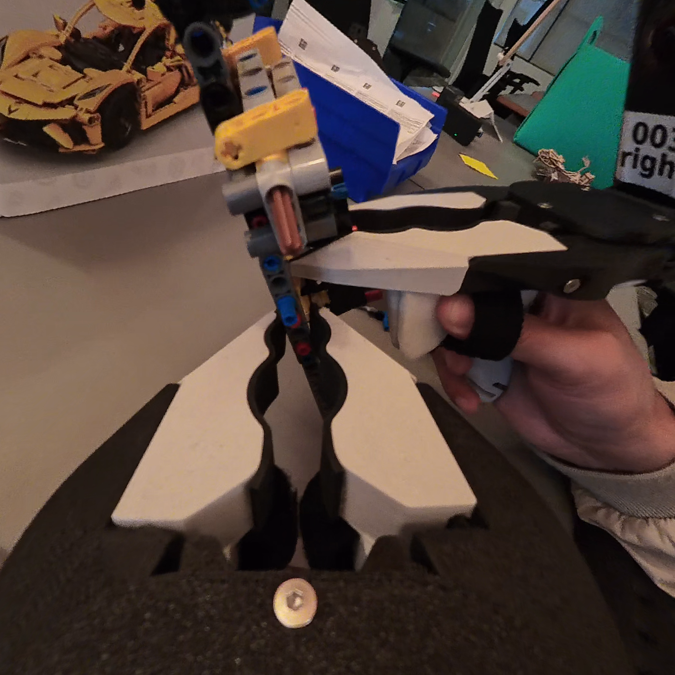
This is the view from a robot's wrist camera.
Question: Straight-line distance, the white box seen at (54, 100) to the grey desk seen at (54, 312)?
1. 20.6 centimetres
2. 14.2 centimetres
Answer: 2

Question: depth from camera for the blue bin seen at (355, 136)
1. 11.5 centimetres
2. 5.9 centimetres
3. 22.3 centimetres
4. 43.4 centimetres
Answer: 4

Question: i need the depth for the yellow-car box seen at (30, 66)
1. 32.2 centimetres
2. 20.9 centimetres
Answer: 2

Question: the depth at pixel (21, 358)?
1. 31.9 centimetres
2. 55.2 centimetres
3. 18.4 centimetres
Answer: 3

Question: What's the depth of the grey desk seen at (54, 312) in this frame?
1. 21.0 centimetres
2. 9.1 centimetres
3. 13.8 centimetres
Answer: 1

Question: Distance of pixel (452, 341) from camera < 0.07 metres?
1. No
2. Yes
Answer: 1

